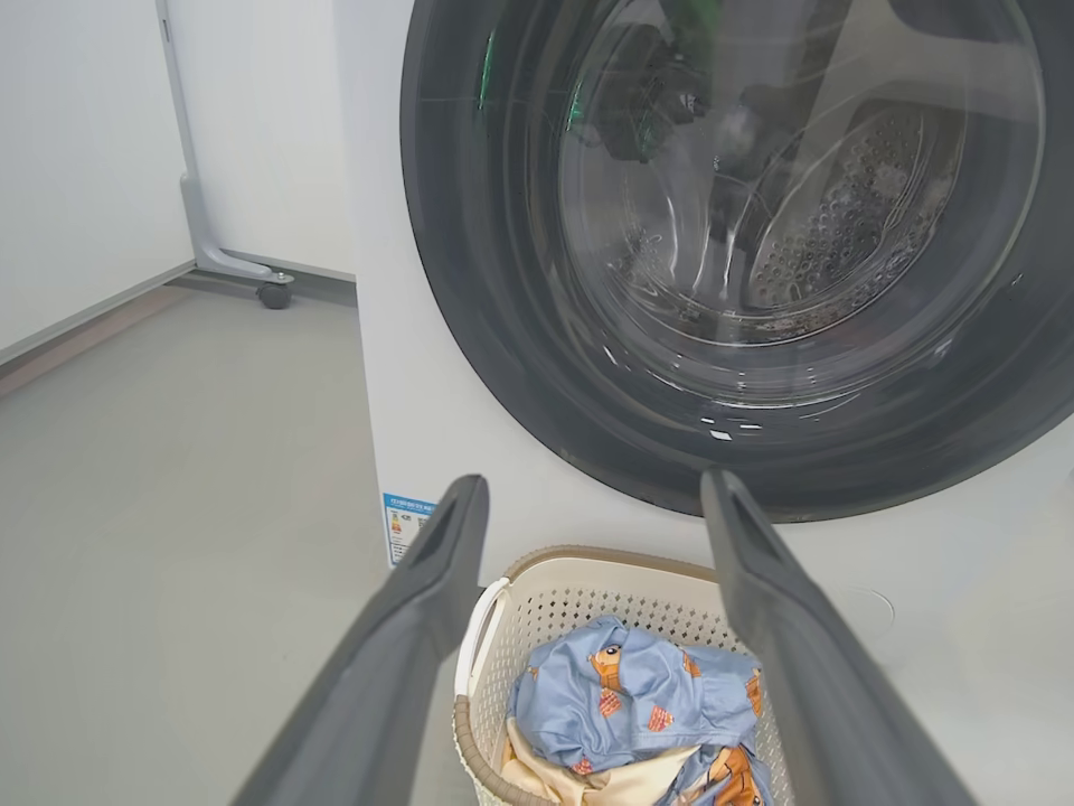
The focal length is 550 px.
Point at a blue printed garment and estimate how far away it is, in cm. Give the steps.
Pixel: (621, 697)
Endpoints: (521, 674), (753, 740)
Size in pixels = √((753 - 521)² + (740 - 674)²) = 241 px
Physical size ≈ 17.7 cm
Distance = focal length × physical size / size in pixels = 550 × 17.7 / 241 = 40.4 cm
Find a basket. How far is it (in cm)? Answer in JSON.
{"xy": [576, 583], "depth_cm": 41.9}
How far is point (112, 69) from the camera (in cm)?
66.8
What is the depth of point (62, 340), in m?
0.75
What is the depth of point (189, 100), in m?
0.76
